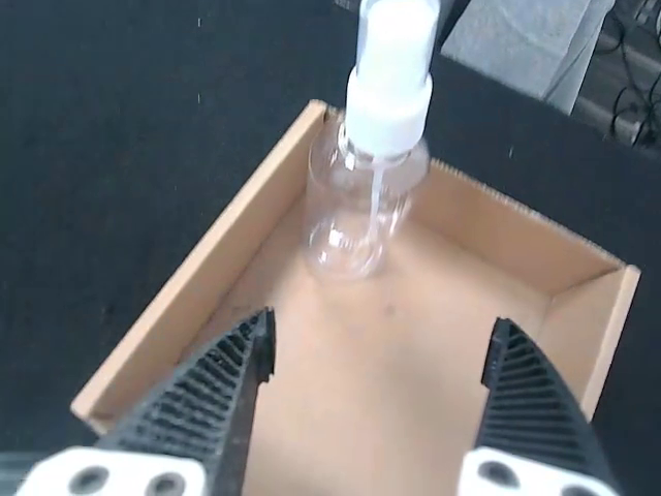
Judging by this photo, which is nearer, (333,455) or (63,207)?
(333,455)

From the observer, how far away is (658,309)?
0.233 m

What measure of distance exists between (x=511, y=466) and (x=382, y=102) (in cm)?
8.9

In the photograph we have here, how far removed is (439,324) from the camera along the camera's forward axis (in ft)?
0.748

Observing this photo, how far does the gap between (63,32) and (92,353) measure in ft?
0.620

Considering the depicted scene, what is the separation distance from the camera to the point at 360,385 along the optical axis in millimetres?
217

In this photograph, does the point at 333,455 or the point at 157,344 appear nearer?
the point at 157,344

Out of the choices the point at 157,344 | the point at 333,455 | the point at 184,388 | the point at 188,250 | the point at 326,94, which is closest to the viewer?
the point at 184,388

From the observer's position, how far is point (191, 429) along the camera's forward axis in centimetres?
8.8

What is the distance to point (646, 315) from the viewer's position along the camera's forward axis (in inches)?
9.13

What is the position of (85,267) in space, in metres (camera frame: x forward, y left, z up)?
(0.231, 0.117, -0.012)

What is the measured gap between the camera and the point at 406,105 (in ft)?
0.409

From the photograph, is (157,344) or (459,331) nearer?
(157,344)

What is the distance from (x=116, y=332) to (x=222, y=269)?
67 mm

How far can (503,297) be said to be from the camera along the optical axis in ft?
0.767

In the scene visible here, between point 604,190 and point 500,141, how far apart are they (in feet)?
0.199

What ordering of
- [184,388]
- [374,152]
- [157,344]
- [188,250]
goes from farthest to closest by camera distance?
[188,250] → [157,344] → [374,152] → [184,388]

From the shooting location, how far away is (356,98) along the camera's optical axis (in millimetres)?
129

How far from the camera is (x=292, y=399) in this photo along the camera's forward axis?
21.3 centimetres

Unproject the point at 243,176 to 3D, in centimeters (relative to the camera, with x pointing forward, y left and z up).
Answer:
(25.0, 4.3, 3.6)

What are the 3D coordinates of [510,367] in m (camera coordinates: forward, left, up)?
(0.104, -0.041, -0.027)

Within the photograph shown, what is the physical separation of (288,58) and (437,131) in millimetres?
97

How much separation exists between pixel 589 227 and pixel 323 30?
186 millimetres
